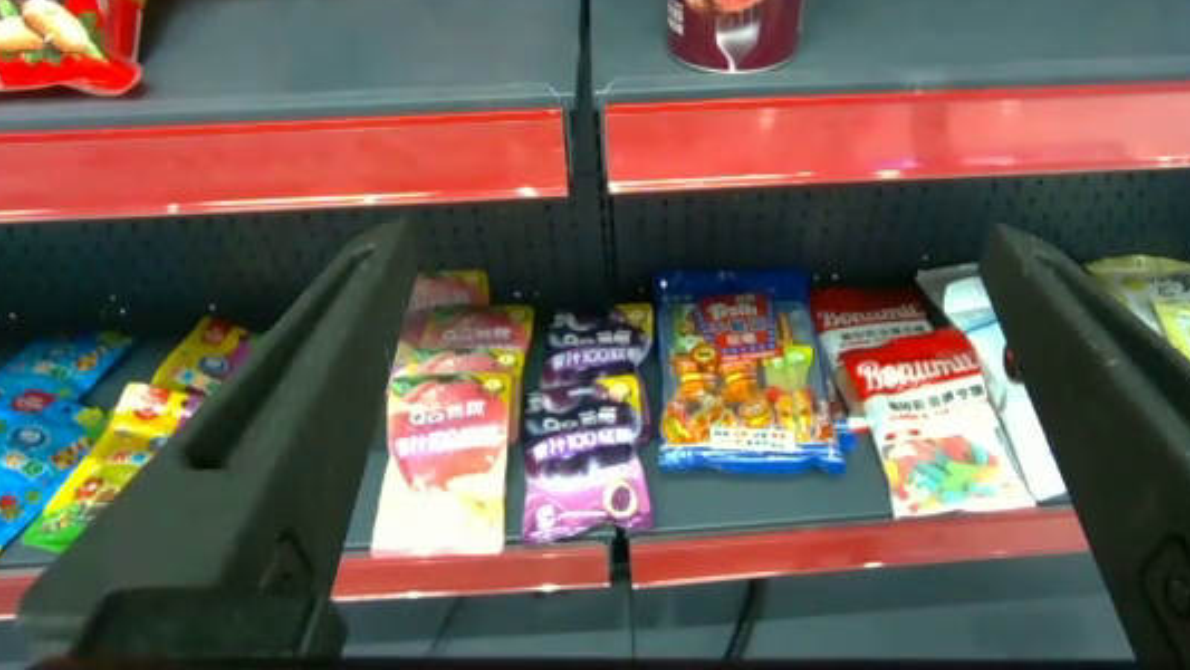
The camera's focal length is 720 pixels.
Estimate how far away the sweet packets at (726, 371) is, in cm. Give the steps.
Physical span ≈ 15.5 cm
Edges: (662, 372), (823, 370)
Span in the image = √((823 − 662)² + (372 − 370)²) = 161 px
Depth = focal length × physical span ÷ span in the image = 720 × 15.5 ÷ 161 = 69.3 cm
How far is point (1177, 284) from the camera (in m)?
0.776
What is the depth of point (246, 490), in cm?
7.4
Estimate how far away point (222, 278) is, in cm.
74.9
